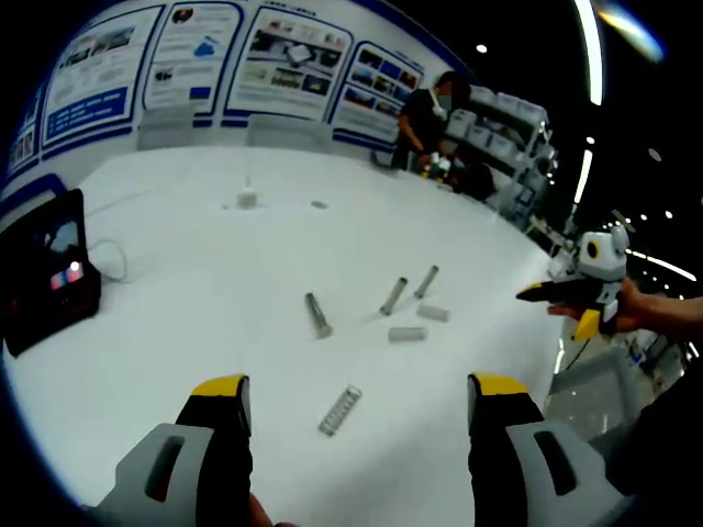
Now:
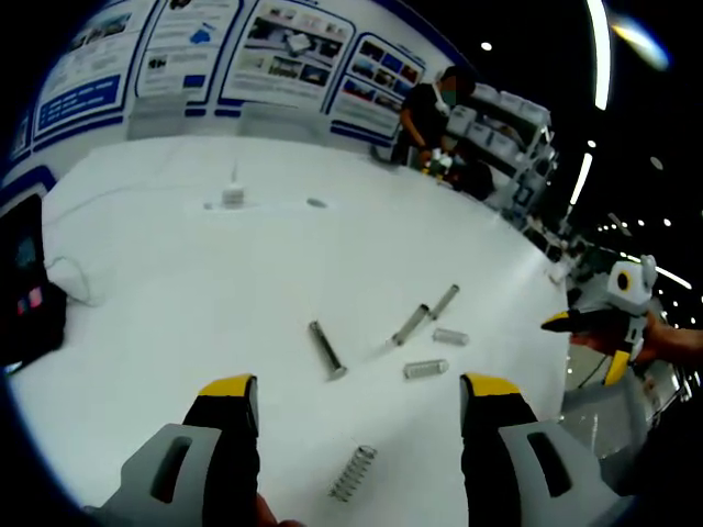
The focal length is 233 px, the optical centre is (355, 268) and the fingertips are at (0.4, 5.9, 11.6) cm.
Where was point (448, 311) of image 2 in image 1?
[433, 291]
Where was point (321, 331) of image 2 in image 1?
[317, 299]
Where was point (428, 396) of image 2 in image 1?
[411, 357]
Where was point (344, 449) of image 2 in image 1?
[331, 394]
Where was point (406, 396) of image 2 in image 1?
[391, 355]
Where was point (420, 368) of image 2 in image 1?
[402, 332]
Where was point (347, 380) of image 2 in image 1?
[336, 338]
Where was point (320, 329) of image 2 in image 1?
[316, 298]
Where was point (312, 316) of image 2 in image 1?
[308, 289]
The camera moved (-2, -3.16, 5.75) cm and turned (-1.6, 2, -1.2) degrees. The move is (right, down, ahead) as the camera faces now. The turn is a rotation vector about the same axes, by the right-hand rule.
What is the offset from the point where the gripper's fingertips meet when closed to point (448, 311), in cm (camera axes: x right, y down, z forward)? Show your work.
In image 1: (433, 291)
Lens distortion: too large to triangulate
Depth ≈ 32.7 cm
Right of the camera ≈ 14.1 cm
Down from the camera ≈ 6.4 cm
Offset = (right, down, depth) - fingertips = (14.1, 6.4, 32.7) - (0.4, 5.9, 11.6) = (13.7, 0.5, 21.1) cm
Is that point where the fingertips would close? no
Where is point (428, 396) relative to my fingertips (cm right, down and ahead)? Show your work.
In image 1: (411, 357)
Lens distortion: too large to triangulate
Depth ≈ 20.2 cm
Right of the camera ≈ 7.5 cm
Down from the camera ≈ 13.0 cm
Offset = (right, down, depth) - fingertips = (7.5, 13.0, 20.2) - (0.4, 5.9, 11.6) = (7.1, 7.1, 8.6) cm
Is that point where the fingertips would close? no
